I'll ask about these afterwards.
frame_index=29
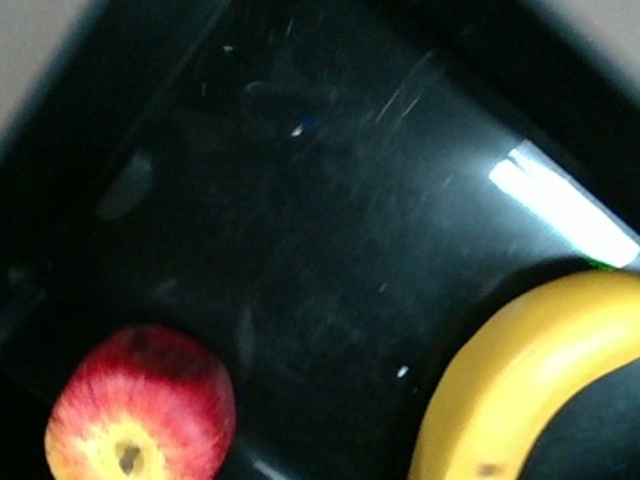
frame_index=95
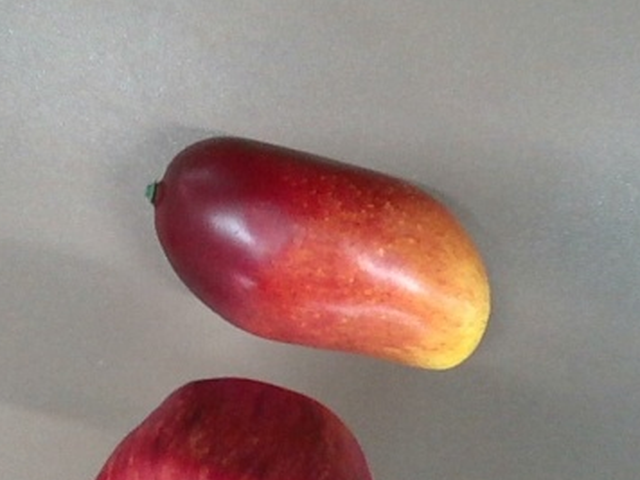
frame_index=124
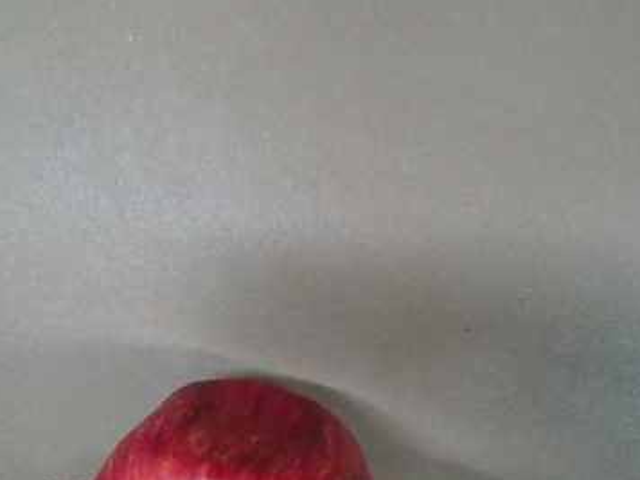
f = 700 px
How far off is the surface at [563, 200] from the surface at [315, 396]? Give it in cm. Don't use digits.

nine centimetres

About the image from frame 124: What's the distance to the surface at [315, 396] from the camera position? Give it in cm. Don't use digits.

nineteen centimetres

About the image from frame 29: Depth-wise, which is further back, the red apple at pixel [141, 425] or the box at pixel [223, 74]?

the box

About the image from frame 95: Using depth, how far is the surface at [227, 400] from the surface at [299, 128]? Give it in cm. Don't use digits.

thirteen centimetres

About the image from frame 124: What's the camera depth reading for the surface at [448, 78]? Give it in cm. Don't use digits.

twenty centimetres

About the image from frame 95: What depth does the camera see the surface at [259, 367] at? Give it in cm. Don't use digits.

twenty-eight centimetres

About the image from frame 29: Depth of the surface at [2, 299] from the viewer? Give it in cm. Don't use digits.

twenty-eight centimetres

